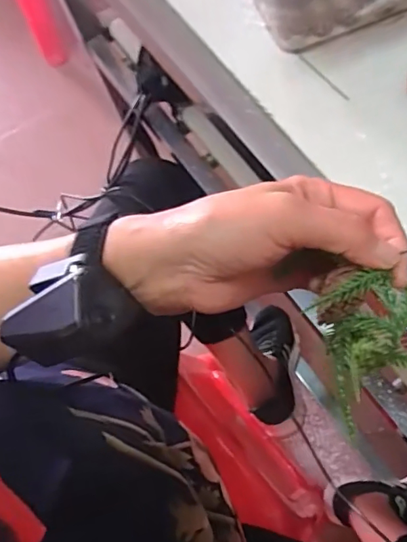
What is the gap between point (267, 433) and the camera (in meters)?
0.844

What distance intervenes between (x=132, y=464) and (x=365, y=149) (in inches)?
10.86

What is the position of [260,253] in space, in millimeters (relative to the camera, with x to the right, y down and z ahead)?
(29, -7, 234)

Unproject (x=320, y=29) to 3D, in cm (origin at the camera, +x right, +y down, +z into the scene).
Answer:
(9.5, -18.7, 40.3)

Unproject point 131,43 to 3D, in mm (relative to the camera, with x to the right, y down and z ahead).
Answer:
(-85, -298, 733)

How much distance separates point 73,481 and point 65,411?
49 mm

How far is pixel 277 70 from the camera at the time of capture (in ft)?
1.353

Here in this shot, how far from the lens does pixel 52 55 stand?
1546 mm

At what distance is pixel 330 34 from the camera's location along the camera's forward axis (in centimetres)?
40.8

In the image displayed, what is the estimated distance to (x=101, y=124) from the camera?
1342 millimetres

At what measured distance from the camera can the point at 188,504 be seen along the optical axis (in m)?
0.324

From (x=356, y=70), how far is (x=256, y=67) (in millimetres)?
81

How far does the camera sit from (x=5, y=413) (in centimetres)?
27.1

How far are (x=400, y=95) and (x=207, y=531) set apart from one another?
350mm

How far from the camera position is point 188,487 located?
0.332 meters

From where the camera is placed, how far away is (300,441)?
3.331ft

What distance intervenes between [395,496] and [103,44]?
2.592 feet
